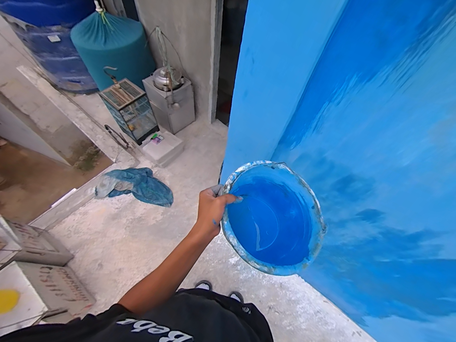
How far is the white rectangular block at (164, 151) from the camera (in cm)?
178.7
